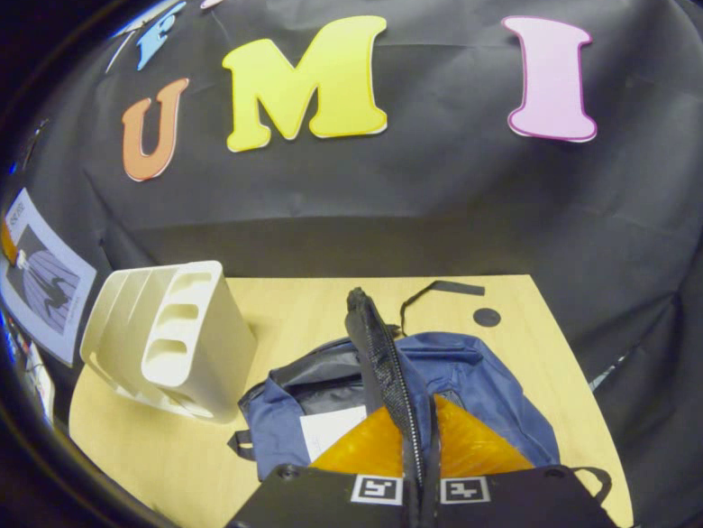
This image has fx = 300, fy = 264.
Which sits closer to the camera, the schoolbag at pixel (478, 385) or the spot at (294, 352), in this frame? The schoolbag at pixel (478, 385).
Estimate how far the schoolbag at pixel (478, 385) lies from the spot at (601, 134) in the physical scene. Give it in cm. 56.4 cm.
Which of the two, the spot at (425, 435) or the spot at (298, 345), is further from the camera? The spot at (298, 345).
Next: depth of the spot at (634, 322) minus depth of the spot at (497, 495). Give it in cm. 48.9 cm.
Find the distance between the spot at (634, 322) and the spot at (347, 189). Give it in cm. 86.0 cm.
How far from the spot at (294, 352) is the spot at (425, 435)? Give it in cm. 47.8 cm.
